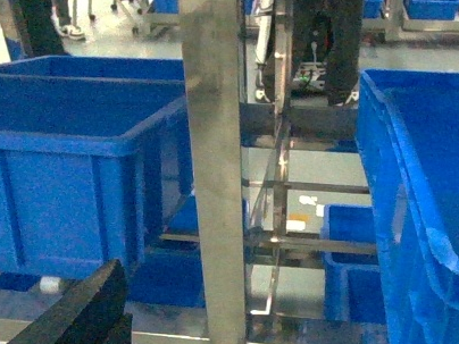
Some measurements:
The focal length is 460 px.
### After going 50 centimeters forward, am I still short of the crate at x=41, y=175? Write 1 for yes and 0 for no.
0

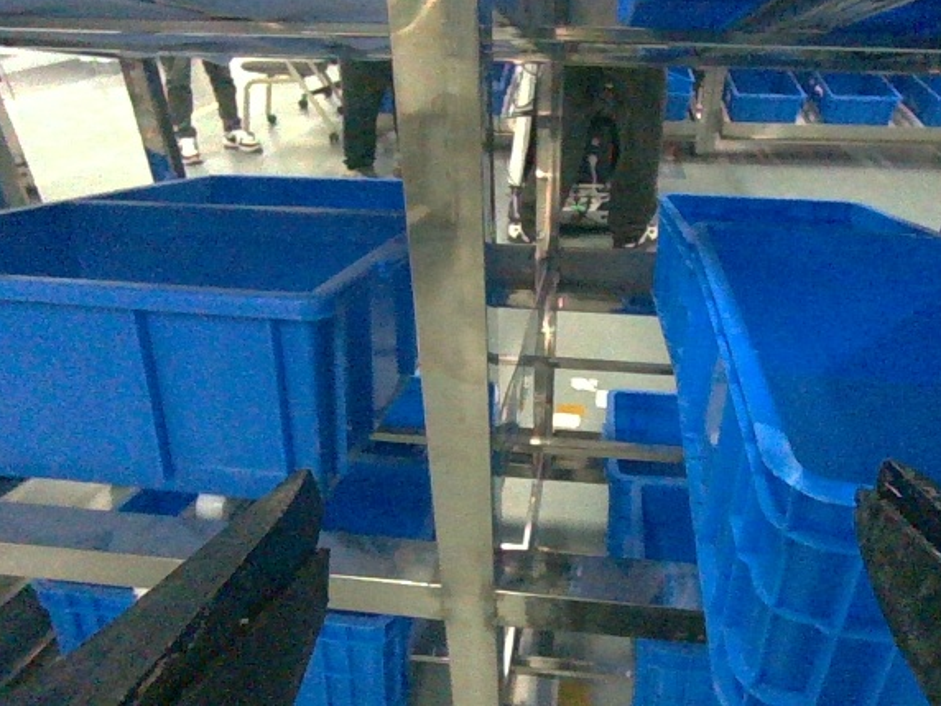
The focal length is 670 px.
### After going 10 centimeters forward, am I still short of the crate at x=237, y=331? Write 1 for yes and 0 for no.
1

